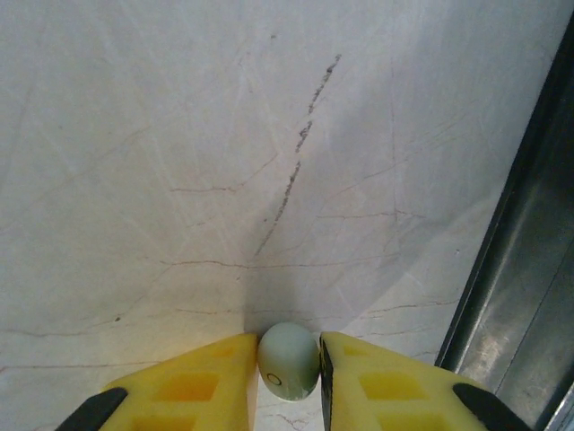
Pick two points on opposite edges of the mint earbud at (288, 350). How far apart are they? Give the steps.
Actual size: about 1.9 cm
Edge pixels: (288, 322), (288, 400)
Size in the image = 400 - 322 = 78 px
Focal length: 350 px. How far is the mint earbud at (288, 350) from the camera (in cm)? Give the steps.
Distance from the camera = focal length * actual size / size in the image = 350 * 1.9 / 78 = 8.5 cm
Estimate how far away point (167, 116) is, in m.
0.06
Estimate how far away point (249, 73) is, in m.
0.06
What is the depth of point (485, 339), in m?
0.13
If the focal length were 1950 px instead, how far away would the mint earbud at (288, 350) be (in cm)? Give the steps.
Distance from the camera = focal length * actual size / size in the image = 1950 * 1.9 / 78 = 47.5 cm
